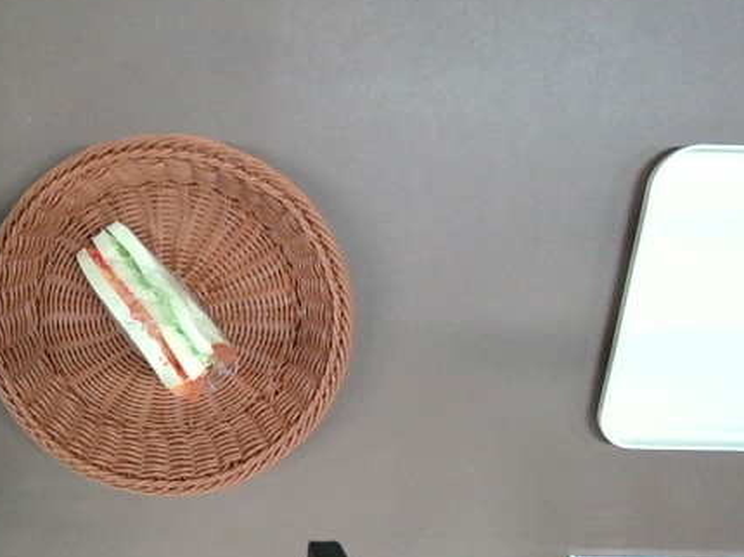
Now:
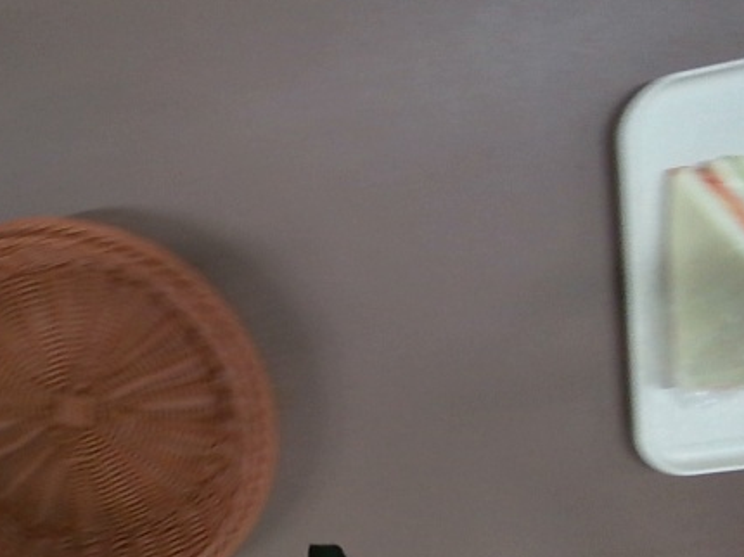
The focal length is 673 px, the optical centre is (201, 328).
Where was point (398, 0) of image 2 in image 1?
[523, 32]
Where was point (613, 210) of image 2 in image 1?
[629, 236]
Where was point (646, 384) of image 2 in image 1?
[616, 375]
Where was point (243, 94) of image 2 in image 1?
[381, 75]
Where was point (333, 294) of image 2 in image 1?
[406, 258]
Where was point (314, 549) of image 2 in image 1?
on the gripper
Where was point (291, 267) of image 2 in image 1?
[380, 228]
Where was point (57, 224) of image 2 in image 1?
[219, 146]
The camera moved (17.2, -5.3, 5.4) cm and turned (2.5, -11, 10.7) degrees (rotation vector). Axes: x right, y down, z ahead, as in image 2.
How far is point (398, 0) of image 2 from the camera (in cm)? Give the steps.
Match in image 1: (523, 32)
Lens distortion: small
Corrected for the turn = (523, 32) rotated by (-2.5, 11, -10.7) degrees = (623, -36)
Disparity in x = 623 - 398 = 225 px
Pixels from centre = 623 - 201 = 422 px
Depth = (focal length * move right - pixels from centre * move ahead) / disparity = (673 * 17.2 - 422 * 5.4) / 225 = (11575.6 - 2278.8) / 225 = 9296.8 / 225 = 41.3 cm
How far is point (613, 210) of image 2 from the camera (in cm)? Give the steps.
Match in image 1: (629, 236)
Lens distortion: small
Corrected for the turn = (629, 236) rotated by (-2.5, 11, -10.7) degrees = (805, 151)
Disparity in x = 805 - 613 = 192 px
Pixels from centre = 805 - 201 = 604 px
Depth = (focal length * move right - pixels from centre * move ahead) / disparity = (673 * 17.2 - 604 * 5.4) / 192 = (11575.6 - 3261.6) / 192 = 8314 / 192 = 43.3 cm
